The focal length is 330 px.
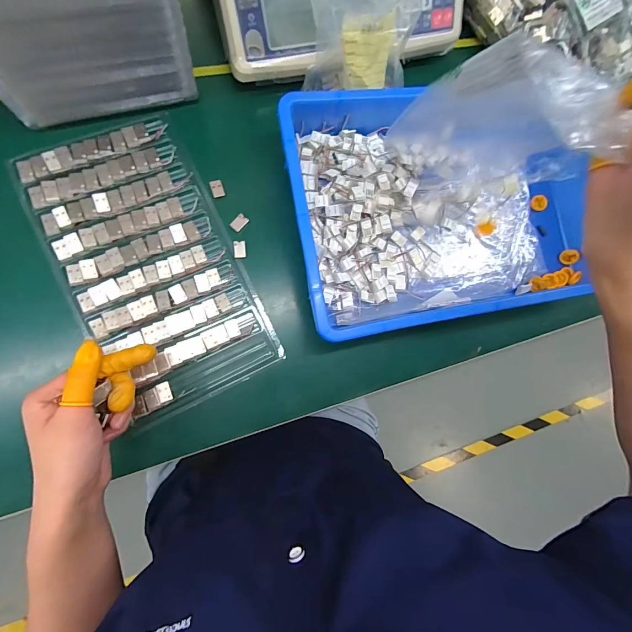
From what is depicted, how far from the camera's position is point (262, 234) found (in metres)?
0.368

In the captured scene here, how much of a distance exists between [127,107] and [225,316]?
23.3cm

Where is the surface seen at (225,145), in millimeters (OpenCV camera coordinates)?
(-100, -190, 372)

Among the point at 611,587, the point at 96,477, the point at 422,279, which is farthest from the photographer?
the point at 422,279

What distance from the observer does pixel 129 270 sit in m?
0.333

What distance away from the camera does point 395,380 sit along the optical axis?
15.51 inches

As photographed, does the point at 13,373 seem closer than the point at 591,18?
Yes

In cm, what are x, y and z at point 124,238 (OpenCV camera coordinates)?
(-19.1, -7.8, 33.5)

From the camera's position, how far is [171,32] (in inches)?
11.50

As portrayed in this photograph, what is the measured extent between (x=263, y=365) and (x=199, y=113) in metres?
0.282

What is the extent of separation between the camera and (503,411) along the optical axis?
125.6cm

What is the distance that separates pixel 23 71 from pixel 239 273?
24.1cm

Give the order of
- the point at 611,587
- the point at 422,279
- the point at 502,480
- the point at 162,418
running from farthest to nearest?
the point at 502,480, the point at 422,279, the point at 162,418, the point at 611,587

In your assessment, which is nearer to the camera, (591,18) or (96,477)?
(96,477)

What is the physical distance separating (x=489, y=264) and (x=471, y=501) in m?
0.905

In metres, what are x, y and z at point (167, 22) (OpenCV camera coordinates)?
(-0.126, -0.249, 0.283)

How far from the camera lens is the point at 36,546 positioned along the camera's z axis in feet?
0.758

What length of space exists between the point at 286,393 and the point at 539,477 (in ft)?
2.989

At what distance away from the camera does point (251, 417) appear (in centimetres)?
34.9

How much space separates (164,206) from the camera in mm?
345

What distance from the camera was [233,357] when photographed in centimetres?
34.7

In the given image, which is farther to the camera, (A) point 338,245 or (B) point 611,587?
(A) point 338,245

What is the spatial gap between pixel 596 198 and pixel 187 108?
15.05 inches
